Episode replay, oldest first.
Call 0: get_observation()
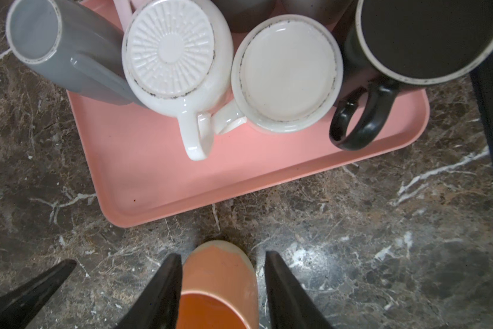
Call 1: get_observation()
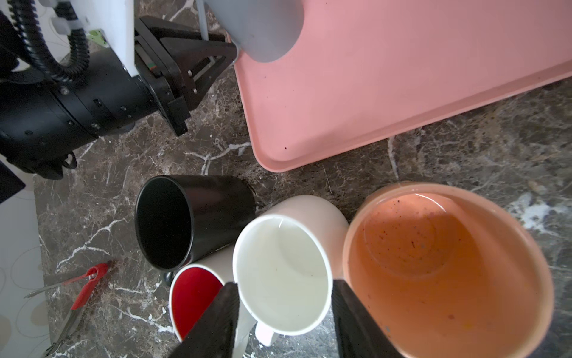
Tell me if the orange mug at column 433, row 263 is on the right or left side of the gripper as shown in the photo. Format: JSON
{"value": "right"}
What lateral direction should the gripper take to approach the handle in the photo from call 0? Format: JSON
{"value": "left"}
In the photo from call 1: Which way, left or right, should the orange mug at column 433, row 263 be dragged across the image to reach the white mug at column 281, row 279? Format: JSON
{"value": "left"}
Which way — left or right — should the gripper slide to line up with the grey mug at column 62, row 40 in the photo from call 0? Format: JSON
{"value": "left"}
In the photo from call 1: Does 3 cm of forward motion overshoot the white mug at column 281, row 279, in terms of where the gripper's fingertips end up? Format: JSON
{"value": false}
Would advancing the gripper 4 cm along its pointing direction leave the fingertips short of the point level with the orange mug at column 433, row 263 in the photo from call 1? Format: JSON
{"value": true}
